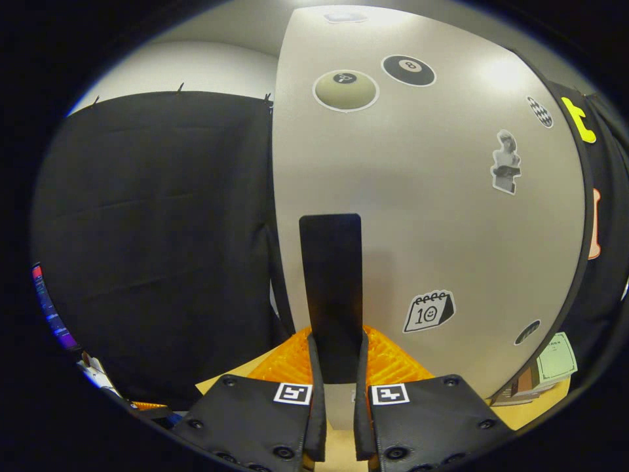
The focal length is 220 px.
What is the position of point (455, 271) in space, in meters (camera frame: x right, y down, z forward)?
(0.086, 0.025, 0.105)

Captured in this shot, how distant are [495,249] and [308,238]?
0.388 feet

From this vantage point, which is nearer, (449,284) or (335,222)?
(335,222)

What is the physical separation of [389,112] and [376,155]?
3.6 centimetres

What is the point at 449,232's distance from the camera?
10.4 centimetres

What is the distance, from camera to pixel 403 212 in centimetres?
10.9

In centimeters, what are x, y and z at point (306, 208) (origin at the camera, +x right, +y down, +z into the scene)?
(-0.5, -1.8, 12.3)

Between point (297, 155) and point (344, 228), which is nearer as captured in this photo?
point (344, 228)

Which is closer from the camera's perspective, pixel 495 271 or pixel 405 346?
pixel 495 271

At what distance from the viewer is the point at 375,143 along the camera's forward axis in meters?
0.107

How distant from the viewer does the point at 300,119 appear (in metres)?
0.115

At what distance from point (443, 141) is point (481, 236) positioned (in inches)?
2.78

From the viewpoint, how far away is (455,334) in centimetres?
11.1

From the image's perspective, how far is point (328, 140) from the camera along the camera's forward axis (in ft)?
0.371

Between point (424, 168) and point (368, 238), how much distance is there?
57 mm

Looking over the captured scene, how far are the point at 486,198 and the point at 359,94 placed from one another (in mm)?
110

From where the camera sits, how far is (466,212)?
9.9 centimetres

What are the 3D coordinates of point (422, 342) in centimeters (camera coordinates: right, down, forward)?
(7.6, 8.8, 11.8)

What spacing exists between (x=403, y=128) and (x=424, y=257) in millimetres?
90

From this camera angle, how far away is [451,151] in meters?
0.096

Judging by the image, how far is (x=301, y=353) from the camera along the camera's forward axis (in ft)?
0.303
